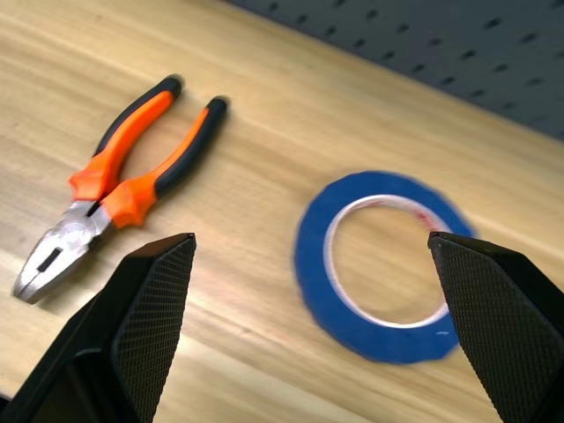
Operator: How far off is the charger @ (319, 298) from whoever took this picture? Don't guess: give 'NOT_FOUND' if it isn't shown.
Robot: NOT_FOUND
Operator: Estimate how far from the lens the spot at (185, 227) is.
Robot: 7.6 in
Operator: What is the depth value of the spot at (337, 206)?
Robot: 8.4 in
